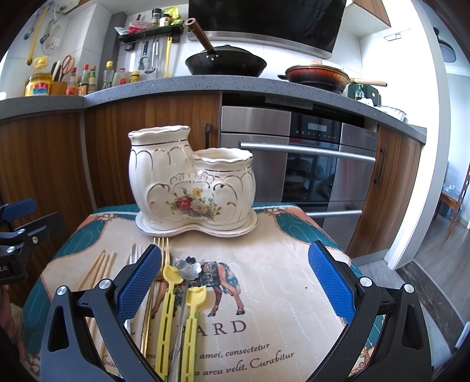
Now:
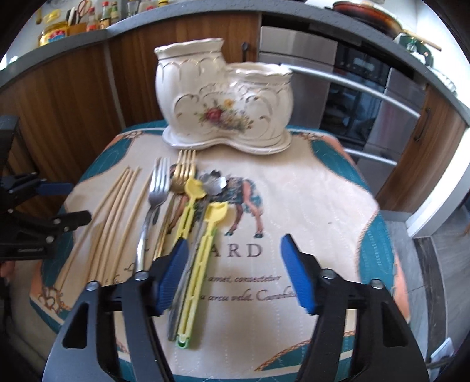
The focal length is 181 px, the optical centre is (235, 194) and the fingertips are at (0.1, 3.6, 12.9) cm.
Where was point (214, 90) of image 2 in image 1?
[183, 179]
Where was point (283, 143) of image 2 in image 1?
[250, 223]
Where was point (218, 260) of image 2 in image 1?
[205, 339]
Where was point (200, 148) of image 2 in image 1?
[173, 235]
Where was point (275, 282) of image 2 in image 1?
[265, 350]
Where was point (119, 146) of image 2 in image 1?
[93, 227]
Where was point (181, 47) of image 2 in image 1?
[152, 135]
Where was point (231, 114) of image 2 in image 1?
[200, 202]
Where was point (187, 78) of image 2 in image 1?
[159, 168]
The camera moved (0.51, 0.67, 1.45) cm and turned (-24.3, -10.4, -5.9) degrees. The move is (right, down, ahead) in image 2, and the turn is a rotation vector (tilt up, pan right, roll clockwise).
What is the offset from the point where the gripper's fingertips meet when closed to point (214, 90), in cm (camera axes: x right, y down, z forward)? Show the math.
In image 1: (183, 179)
Lens distortion: too large to triangulate
Depth ≈ 17.6 cm
Right of the camera ≈ -2.3 cm
Down from the camera ≈ -11.5 cm
Offset = (right, down, depth) − fingertips = (-2.3, -11.5, 17.6) − (0.1, 3.6, 12.9) = (-2.4, -15.1, 4.7) cm
Between the fingers? no
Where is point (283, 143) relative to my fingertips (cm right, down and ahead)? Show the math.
In image 1: (250, 223)
Lens distortion: small
Corrected for the turn = (250, 223) rotated by (24.3, 10.4, 5.9) degrees = (286, 148)
Disparity in y = 148 − 143 = 5 px, too small to triangulate
Depth ≈ 23.0 cm
Right of the camera ≈ 6.5 cm
Down from the camera ≈ -6.8 cm
Offset = (right, down, depth) − fingertips = (6.5, -6.8, 23.0) − (0.1, 3.6, 12.9) = (6.4, -10.4, 10.1) cm
Between the fingers? no
